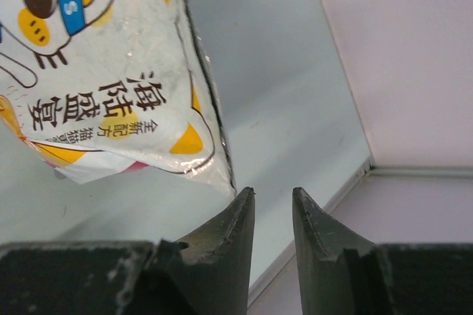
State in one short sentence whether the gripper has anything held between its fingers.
The gripper is not holding anything between its fingers.
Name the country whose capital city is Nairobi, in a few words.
Kenya
How far laterally do the gripper fingers have to travel to be aligned with the spot near (104, 92) in cm?
11.4 centimeters left
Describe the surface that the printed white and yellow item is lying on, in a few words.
A plain, pale grey flat surface
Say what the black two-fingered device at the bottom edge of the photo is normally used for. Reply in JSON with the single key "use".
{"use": "gripping and picking up objects"}
how far forward along the tool axis is the spot near (104, 92) relative to the finger tips
(in cm)
~7.4 centimeters
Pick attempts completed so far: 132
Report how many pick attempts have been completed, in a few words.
132 pick attempts
